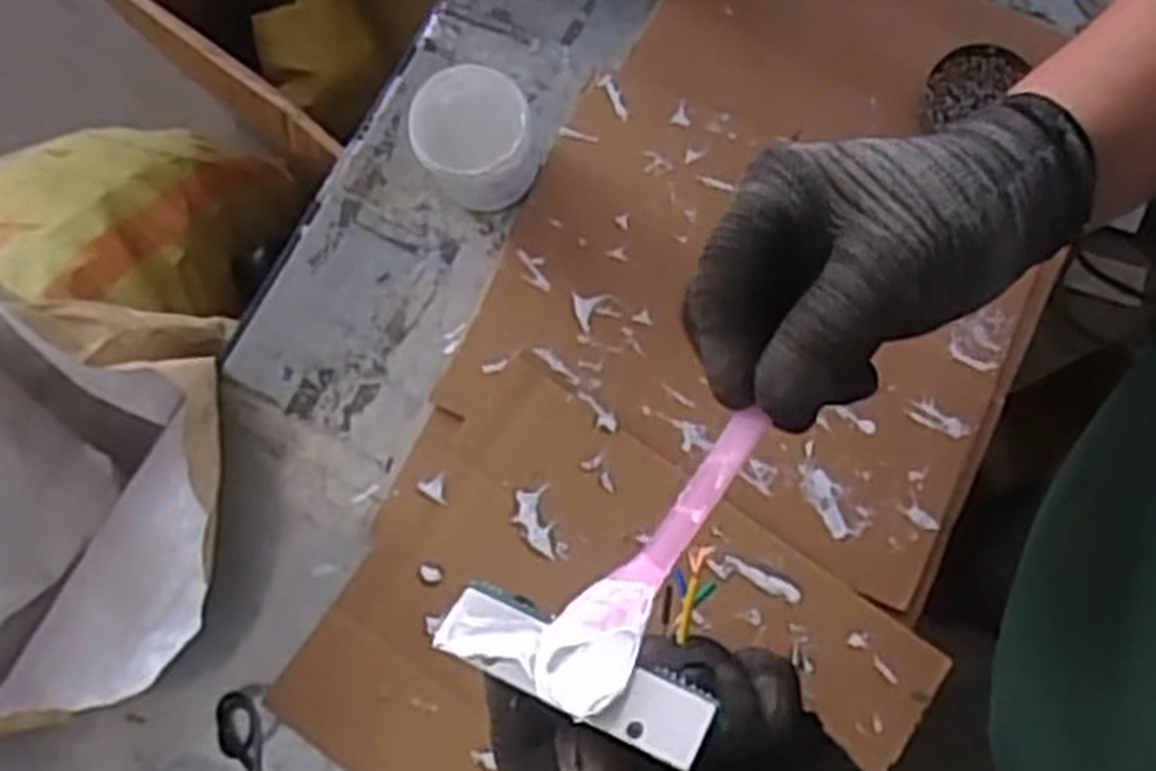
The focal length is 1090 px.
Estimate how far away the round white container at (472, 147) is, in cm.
90.8
